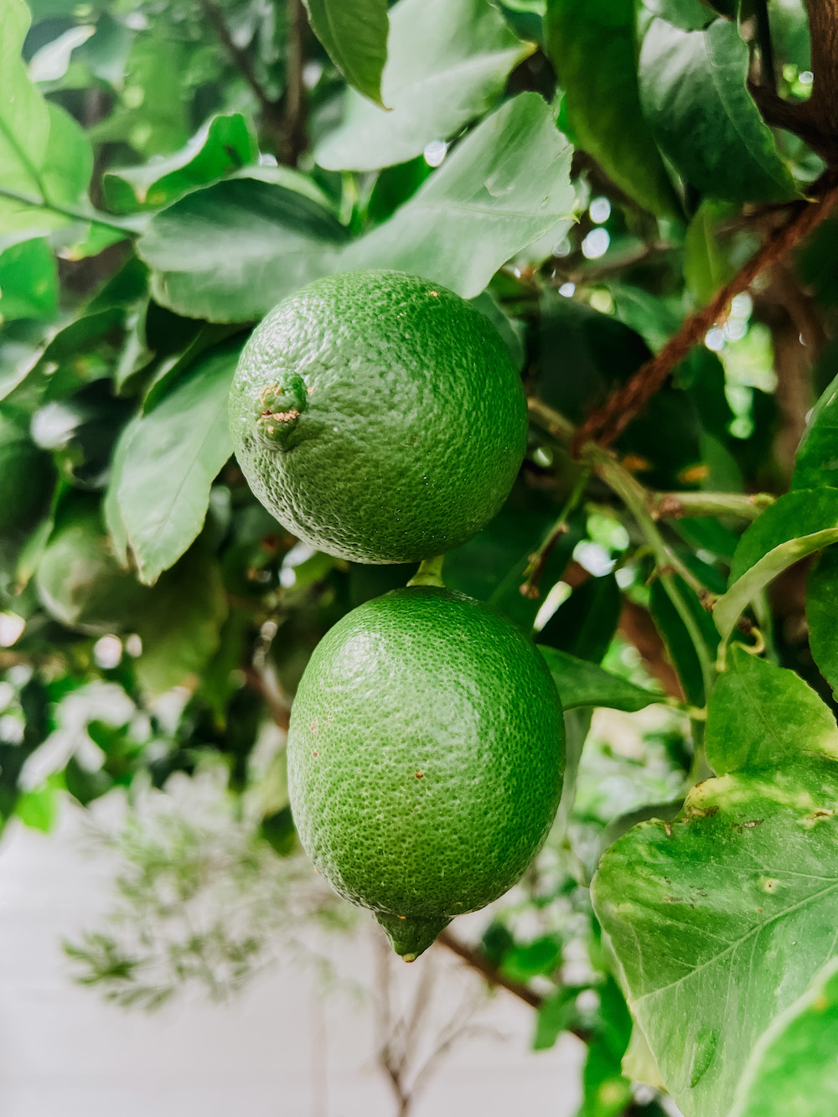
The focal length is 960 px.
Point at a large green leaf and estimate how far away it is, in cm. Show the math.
Position in the image: (173, 466)
Endpoints: (140, 576), (223, 348)
Apparent size = √((223 - 140)² + (576 - 348)²) = 243 px
True size ≈ 6.6 cm
Distance from the camera = focal length × true size / apparent size = 960 × 6.6 / 243 = 26.1 cm
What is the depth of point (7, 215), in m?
0.316
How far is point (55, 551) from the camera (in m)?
0.341
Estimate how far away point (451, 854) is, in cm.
20.6
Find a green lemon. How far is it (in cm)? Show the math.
Position in the image: (422, 757)
Endpoints: (412, 959), (432, 590)
Apparent size = √((432 - 412)² + (959 - 590)²) = 370 px
True size ≈ 8.2 cm
Distance from the camera = focal length × true size / apparent size = 960 × 8.2 / 370 = 21.3 cm
